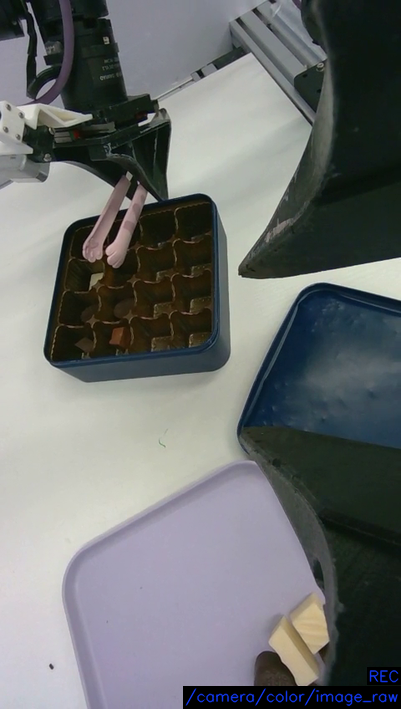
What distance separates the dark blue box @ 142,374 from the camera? 38.0 centimetres
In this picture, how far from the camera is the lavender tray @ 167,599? 30.3 centimetres
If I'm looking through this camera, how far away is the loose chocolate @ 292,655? 25.2 centimetres
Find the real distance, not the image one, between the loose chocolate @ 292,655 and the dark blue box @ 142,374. 26.1 centimetres
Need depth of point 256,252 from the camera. 12.0 centimetres
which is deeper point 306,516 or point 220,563 Point 220,563
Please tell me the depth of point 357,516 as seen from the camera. 6.8 centimetres
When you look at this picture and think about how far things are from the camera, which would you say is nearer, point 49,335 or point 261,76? Point 49,335
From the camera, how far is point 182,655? 28.4 centimetres
